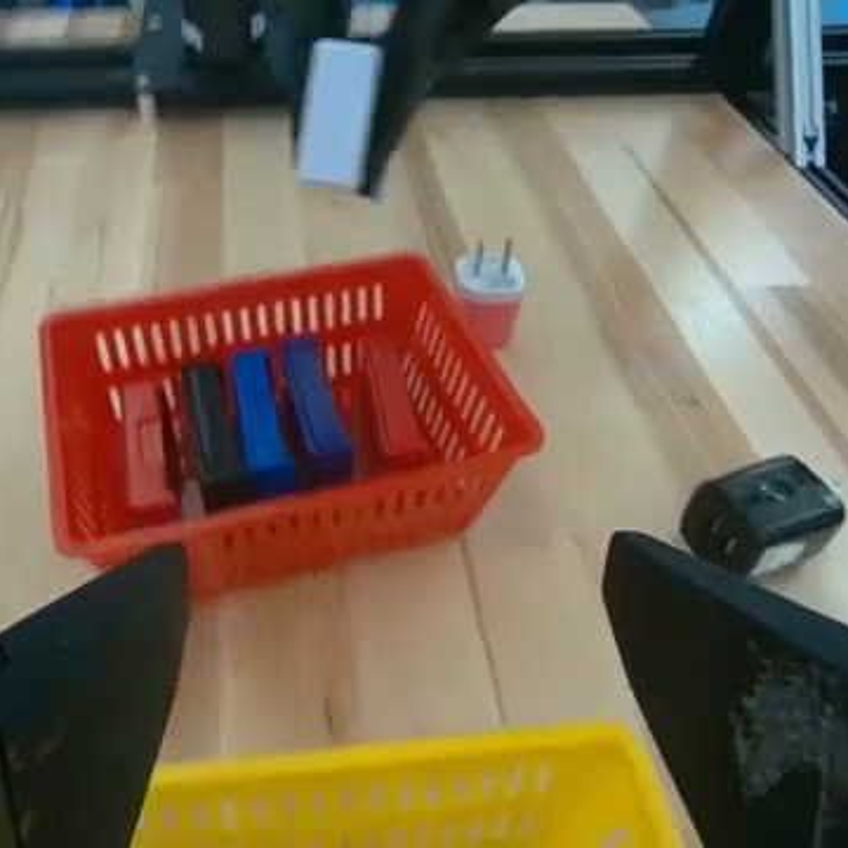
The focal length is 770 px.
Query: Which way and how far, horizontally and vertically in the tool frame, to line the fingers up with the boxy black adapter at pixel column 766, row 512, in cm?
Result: right by 13.4 cm, then down by 5.8 cm
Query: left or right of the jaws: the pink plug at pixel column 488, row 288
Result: right
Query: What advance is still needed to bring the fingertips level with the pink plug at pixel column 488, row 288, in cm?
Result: approx. 24.7 cm
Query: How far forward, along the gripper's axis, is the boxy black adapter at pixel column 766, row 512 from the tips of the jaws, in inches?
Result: approx. 5.3 in
